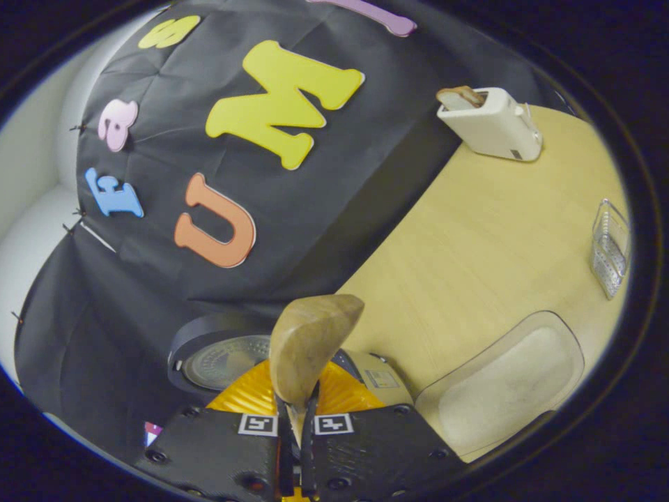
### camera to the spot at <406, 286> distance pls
~0.546 m

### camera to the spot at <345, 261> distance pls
~0.786 m

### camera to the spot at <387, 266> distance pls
~0.648 m

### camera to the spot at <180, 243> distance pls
~0.724 m

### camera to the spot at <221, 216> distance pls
~0.668 m

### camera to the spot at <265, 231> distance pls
~0.693 m

